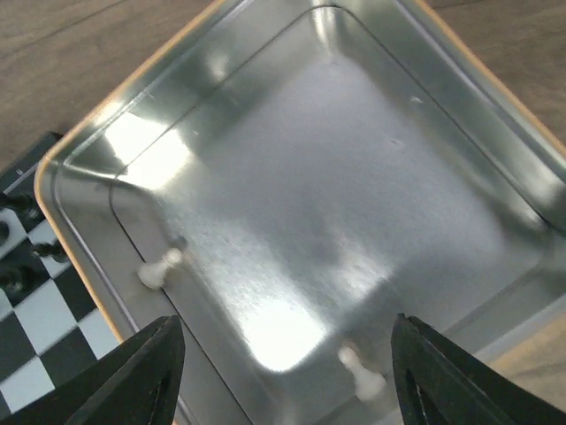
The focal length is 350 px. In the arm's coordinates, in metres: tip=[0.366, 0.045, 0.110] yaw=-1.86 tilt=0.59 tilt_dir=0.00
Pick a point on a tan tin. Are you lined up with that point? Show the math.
Tan tin: pixel (89, 150)
Where the gripper would land: (318, 297)
Error right in the image ≈ -0.109 m
Error up in the image ≈ 0.073 m
Image right, in the arm's axes = (cos(yaw), sin(yaw)) = (cos(-1.86), sin(-1.86)) = (-0.285, -0.958)
Image up, in the arm's axes = (-sin(yaw), cos(yaw)) = (0.958, -0.285)
Move = error right · image right + error up · image up = -0.109 · (-0.285, -0.958) + 0.073 · (0.958, -0.285) = (0.101, 0.084) m
Target = tip + move = (0.366, 0.045) + (0.101, 0.084) = (0.467, 0.129) m
Distance to move = √(0.101² + 0.084²) = 0.131 m
Lined up (within 0.02 m)? 0.131 ≥ 0.02, so no
